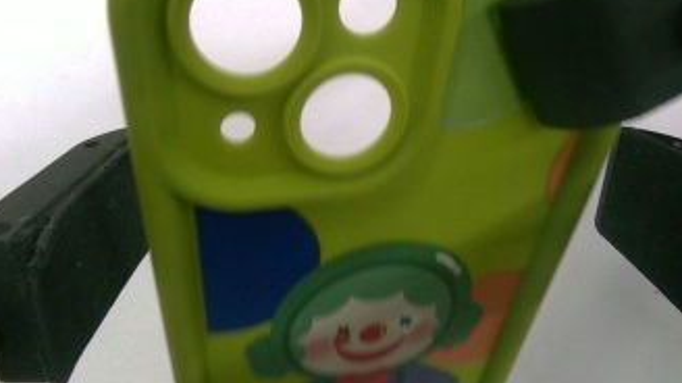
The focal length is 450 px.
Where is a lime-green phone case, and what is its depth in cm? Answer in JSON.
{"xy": [362, 192], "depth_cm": 7.2}
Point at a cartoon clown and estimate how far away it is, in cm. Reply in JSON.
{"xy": [381, 307], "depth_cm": 8.8}
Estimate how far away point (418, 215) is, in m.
0.079
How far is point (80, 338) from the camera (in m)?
0.067
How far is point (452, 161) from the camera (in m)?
0.071
